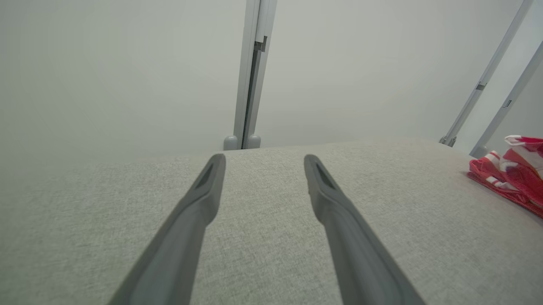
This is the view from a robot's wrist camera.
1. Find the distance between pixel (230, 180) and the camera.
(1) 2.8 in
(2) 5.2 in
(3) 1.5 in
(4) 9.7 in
(4) 9.7 in
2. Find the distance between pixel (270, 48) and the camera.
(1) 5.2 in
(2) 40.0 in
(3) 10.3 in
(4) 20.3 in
(4) 20.3 in
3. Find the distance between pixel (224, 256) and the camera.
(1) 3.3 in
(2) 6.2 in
(2) 6.2 in
